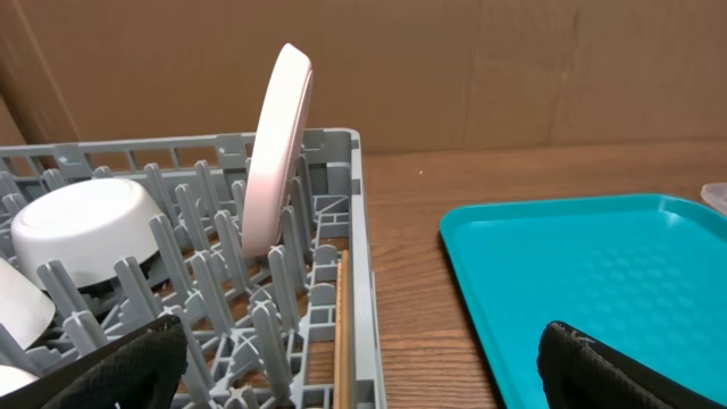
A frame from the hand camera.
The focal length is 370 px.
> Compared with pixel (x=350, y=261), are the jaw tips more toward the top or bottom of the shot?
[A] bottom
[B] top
A
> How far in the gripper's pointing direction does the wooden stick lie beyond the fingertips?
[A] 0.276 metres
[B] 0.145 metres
B
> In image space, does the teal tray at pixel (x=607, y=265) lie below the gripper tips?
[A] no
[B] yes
A
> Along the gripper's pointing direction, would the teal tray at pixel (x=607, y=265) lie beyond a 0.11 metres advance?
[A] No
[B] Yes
B
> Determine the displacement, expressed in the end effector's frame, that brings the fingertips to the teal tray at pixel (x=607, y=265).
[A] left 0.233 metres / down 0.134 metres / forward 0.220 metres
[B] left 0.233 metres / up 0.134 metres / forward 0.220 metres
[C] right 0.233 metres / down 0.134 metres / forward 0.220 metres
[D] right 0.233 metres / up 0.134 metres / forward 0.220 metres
C
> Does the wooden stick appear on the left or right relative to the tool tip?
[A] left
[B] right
A
